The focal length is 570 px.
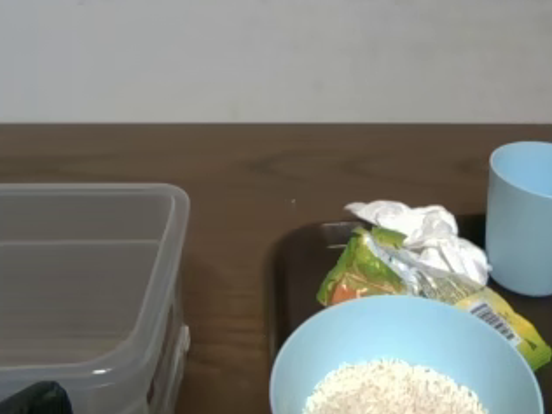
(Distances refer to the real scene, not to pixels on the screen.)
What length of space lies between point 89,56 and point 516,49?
0.433 metres

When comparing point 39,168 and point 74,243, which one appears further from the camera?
point 39,168

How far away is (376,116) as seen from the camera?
23.98 inches

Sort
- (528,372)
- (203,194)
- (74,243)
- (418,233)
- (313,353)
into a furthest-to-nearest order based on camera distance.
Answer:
(203,194) > (418,233) > (74,243) > (313,353) > (528,372)

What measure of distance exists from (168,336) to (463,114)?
0.455 m

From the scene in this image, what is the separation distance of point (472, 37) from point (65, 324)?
1.497 feet

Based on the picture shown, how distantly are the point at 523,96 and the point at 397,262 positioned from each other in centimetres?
36.3

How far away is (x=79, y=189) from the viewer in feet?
0.997

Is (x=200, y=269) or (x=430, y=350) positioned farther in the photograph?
(x=200, y=269)

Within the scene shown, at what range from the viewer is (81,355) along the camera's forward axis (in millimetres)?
332

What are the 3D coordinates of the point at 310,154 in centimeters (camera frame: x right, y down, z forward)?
(3.4, -5.1, 55.0)

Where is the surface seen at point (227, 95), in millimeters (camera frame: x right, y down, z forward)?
(-48, -117, 604)

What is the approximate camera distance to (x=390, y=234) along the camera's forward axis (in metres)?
0.368

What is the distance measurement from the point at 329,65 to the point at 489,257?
29.7cm

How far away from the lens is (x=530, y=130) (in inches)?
23.27

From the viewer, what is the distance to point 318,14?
0.556 metres

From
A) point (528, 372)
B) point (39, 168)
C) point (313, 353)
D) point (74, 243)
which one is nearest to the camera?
point (528, 372)

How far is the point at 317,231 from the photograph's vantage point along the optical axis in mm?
416

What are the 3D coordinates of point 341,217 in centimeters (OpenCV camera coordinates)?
(5.3, 0.8, 45.2)

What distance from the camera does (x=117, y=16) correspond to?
567 mm

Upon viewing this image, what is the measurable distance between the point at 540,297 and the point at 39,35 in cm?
51.3

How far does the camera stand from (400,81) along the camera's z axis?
1.928ft
